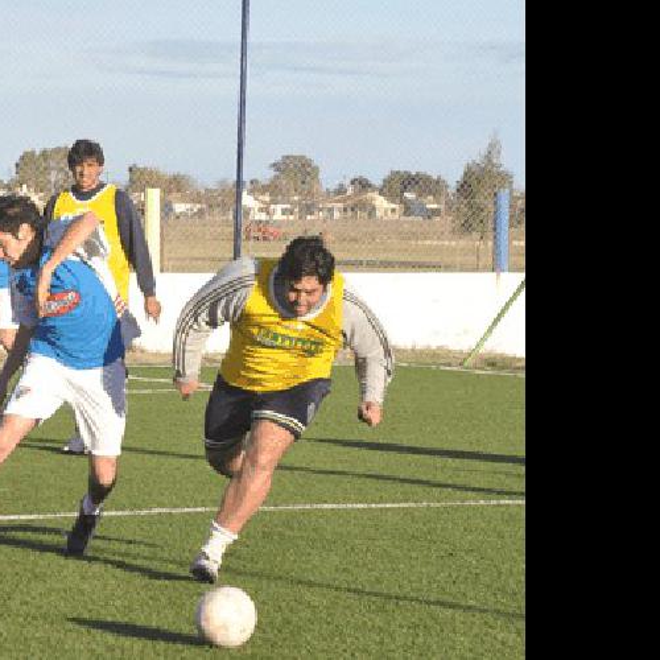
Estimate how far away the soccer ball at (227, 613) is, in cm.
681.1
